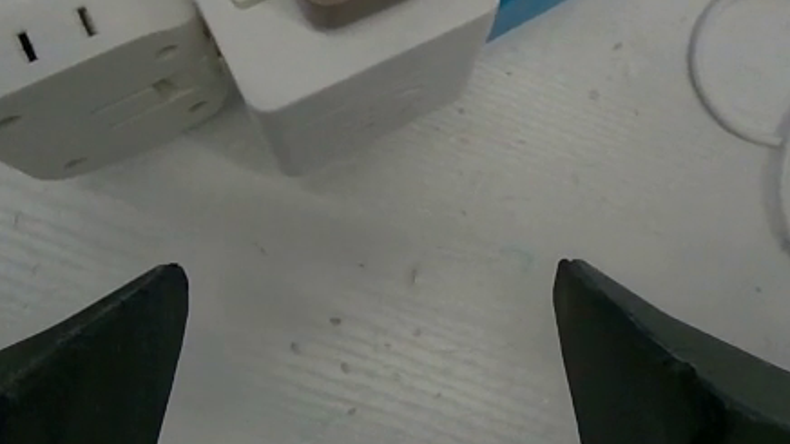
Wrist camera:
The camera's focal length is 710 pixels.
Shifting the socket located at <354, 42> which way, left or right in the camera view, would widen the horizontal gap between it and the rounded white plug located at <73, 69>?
Right

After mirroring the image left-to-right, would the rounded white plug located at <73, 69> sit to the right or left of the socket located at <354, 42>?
Right

